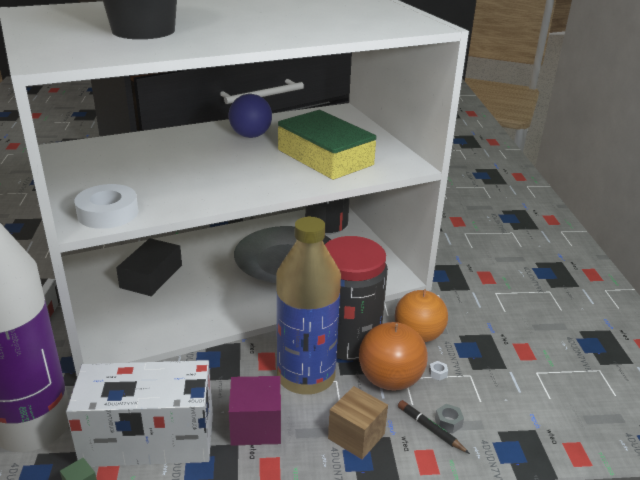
<question>Relative to the camera, is the spot at pixel (217, 227) nearer than the nut at (452, 414)?</question>
<answer>nope</answer>
<question>How far from the camera would you say the block at (255, 410) is in cm? Leave out the unit.</question>
<answer>65.2</answer>
<question>The spot at pixel (129, 379) — depth in cm? Leave out the unit.</question>
<answer>64.1</answer>
<question>Along the camera's depth axis, how much farther is the spot at pixel (325, 72) than the bottle at (307, 312) in cm? Leave out the unit.</question>
<answer>48.9</answer>
<question>In the actual world, the nut at (452, 414) is how far from the jar at (358, 290) in cm? Leave out the unit.</question>
<answer>16.4</answer>
<question>What's the difference between how far the spot at pixel (283, 103) is and how far the spot at pixel (396, 297) is from the camera in cm? Leave out the unit.</question>
<answer>25.5</answer>
<question>In this picture, how far from the camera is the jar at (358, 290) in cm? Leave out the unit.</question>
<answer>72.6</answer>
<question>How far off is the spot at pixel (396, 195) from whoever took this picture in cm? Leave out the unit.</question>
<answer>92.8</answer>
